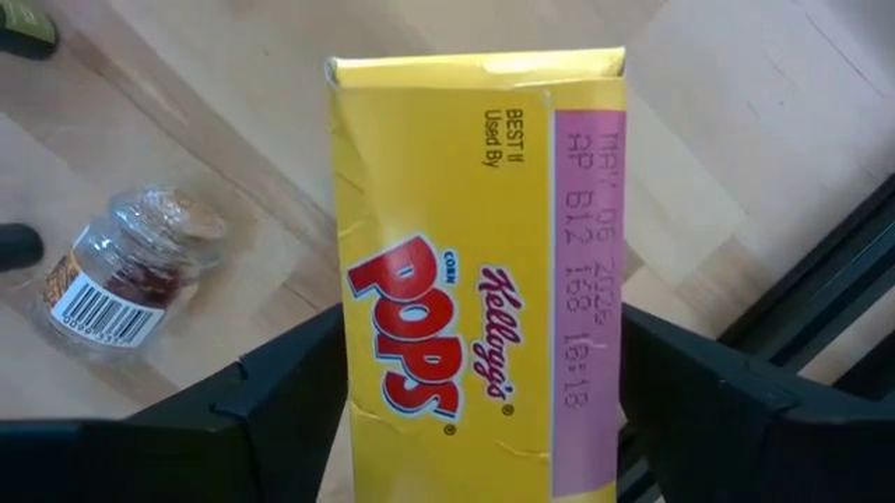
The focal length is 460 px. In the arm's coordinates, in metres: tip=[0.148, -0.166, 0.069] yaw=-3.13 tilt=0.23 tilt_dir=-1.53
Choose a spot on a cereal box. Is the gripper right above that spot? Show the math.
Cereal box: pixel (480, 134)
Going straight down, the gripper lands at: (488, 324)
Offset right in the image ≈ -0.007 m
Offset up in the image ≈ 0.039 m
Image right, in the arm's axes = (cos(yaw), sin(yaw)) = (cos(-3.13), sin(-3.13)) = (-1.000, -0.012)
Image up, in the arm's axes = (-sin(yaw), cos(yaw)) = (0.012, -1.000)
Move = offset right × image right + offset up × image up = -0.007 × (-1.000, -0.012) + 0.039 × (0.012, -1.000) = (0.007, -0.039) m
New position = tip + move = (0.148, -0.166) + (0.007, -0.039) = (0.155, -0.205) m
Distance to move = √(0.007² + (-0.039)²) = 0.040 m
Lined up (within 0.02 m)? 0.040 ≥ 0.02, so no
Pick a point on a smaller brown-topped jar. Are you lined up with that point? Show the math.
Smaller brown-topped jar: pixel (122, 281)
Going straight down, the gripper lands at: (488, 324)
Offset right in the image ≈ -0.117 m
Offset up in the image ≈ 0.002 m
Image right, in the arm's axes = (cos(yaw), sin(yaw)) = (cos(-3.13), sin(-3.13)) = (-1.000, -0.012)
Image up, in the arm's axes = (-sin(yaw), cos(yaw)) = (0.012, -1.000)
Move = offset right × image right + offset up × image up = -0.117 × (-1.000, -0.012) + 0.002 × (0.012, -1.000) = (0.117, -0.001) m
New position = tip + move = (0.148, -0.166) + (0.117, -0.001) = (0.265, -0.167) m
Distance to move = √(0.117² + (-0.001)²) = 0.117 m
Lined up (within 0.02 m)? 0.117 ≥ 0.02, so no
